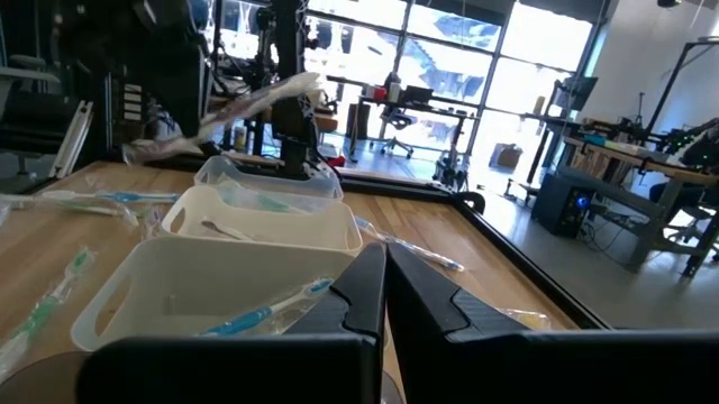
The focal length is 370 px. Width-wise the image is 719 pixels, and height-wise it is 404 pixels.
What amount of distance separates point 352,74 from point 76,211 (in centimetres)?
433.1

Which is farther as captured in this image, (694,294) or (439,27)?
(439,27)

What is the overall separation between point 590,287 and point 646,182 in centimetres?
132.4

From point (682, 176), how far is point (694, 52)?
71.49 inches

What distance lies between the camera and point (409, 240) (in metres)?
0.609

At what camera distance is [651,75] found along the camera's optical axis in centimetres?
357.6

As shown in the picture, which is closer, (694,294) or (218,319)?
(218,319)

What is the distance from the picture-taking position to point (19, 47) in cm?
221.9

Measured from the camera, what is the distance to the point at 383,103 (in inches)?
167.47

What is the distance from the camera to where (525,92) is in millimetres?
4406

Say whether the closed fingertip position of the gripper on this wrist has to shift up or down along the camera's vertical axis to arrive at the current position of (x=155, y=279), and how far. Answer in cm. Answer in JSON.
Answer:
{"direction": "down", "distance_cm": 5.2}

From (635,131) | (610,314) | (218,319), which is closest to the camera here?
(218,319)

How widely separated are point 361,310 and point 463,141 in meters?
4.853

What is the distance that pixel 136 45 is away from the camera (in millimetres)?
300

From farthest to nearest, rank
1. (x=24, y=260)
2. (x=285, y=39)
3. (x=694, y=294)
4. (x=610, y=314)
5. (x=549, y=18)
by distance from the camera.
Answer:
(x=549, y=18) → (x=694, y=294) → (x=610, y=314) → (x=285, y=39) → (x=24, y=260)

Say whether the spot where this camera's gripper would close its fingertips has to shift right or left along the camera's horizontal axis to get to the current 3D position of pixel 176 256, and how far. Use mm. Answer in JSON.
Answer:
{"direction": "left", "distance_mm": 170}

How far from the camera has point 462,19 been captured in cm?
438.4

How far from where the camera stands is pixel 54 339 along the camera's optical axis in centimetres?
29.2

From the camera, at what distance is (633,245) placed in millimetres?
3009

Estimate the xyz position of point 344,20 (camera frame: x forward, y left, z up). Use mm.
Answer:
(4356, 161, 2119)

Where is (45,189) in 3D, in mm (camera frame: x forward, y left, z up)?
(531, 456, 14)

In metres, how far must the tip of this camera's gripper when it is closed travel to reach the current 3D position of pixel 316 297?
0.232

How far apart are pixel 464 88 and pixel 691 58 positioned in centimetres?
213.0

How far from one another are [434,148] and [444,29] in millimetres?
1430

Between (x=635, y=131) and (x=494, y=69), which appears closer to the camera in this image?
(x=635, y=131)

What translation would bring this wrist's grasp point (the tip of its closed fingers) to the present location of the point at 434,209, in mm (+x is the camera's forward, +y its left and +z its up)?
(677, -152, -4)

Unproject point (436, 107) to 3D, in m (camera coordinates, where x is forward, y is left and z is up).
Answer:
(4.553, -0.973, 1.136)
